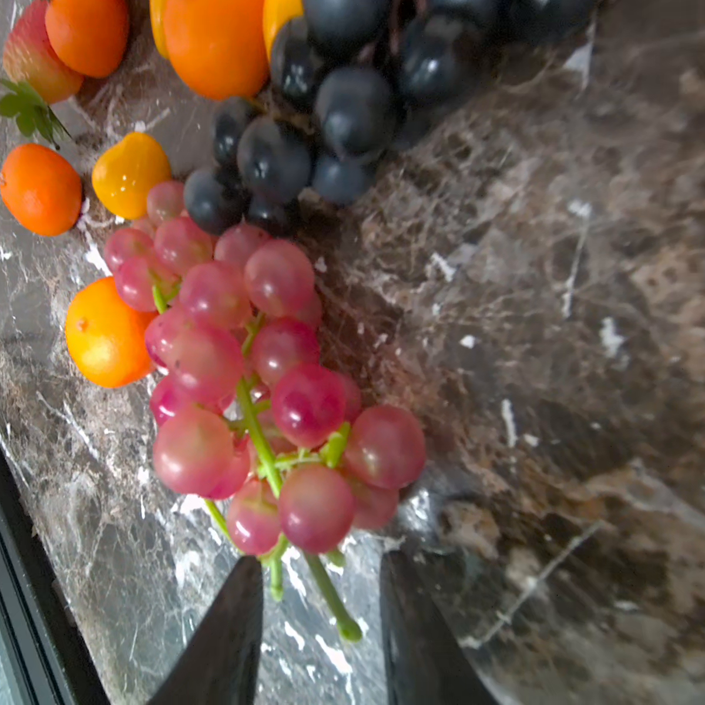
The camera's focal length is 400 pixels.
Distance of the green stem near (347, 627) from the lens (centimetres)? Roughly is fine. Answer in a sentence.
It's roughly 10 centimetres from the lens.
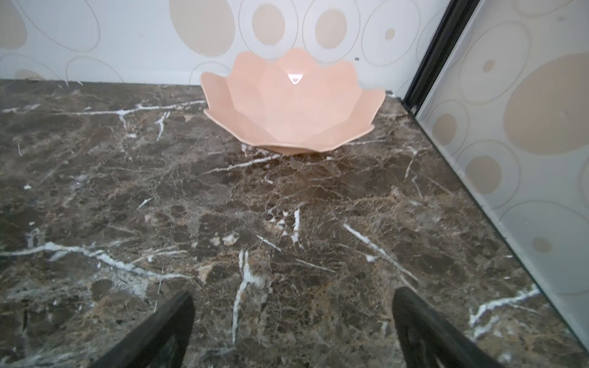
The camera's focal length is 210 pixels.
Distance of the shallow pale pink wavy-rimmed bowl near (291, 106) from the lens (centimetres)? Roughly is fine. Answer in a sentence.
It's roughly 36 centimetres from the lens.
